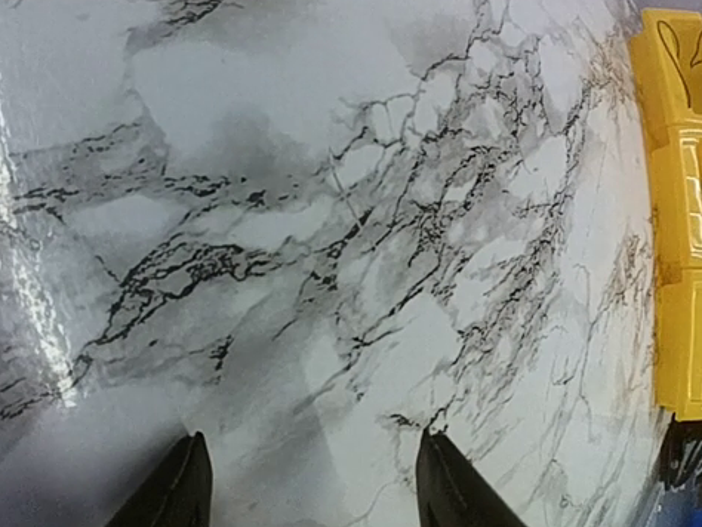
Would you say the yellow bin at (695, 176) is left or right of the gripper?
The answer is right.
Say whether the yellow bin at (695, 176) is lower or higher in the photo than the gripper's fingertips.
In the photo, the yellow bin at (695, 176) appears higher than the gripper's fingertips.
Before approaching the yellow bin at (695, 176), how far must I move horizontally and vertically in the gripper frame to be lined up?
It's 0.319m right and 0.032m down.
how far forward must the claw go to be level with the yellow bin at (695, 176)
The yellow bin at (695, 176): 0.246m.
